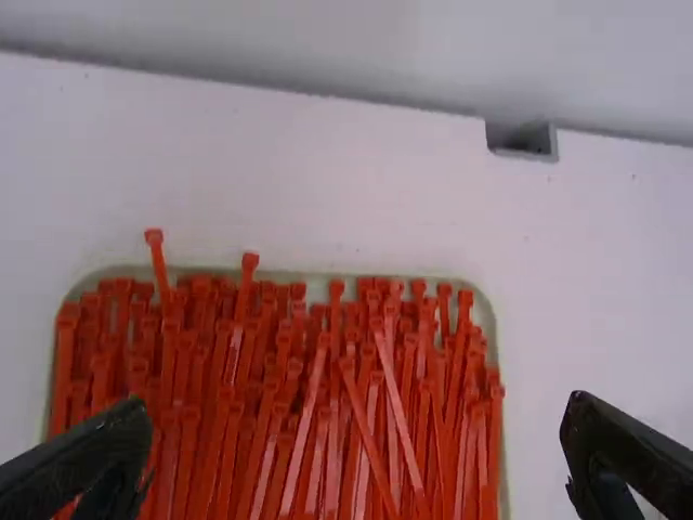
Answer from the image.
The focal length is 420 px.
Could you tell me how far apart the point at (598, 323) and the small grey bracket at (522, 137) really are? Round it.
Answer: 0.17 metres
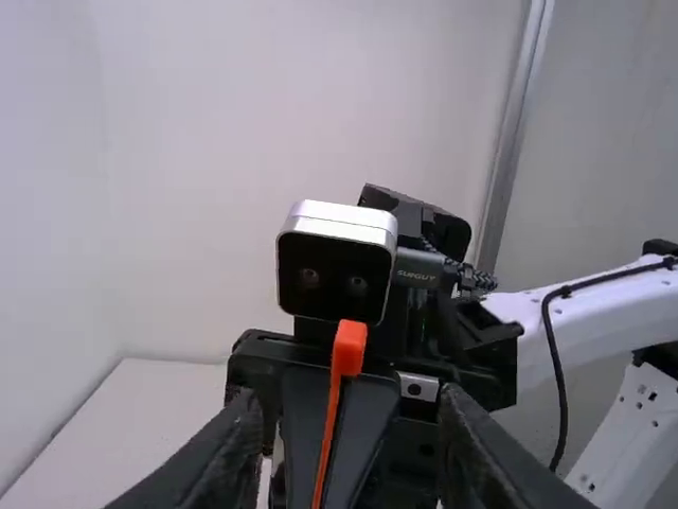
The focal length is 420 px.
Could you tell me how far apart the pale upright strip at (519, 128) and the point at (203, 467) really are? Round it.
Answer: 0.86 metres
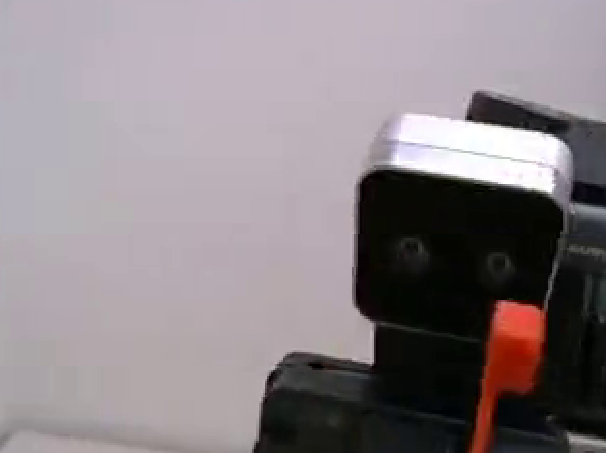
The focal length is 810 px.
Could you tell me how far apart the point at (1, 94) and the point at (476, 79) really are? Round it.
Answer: 0.50 metres
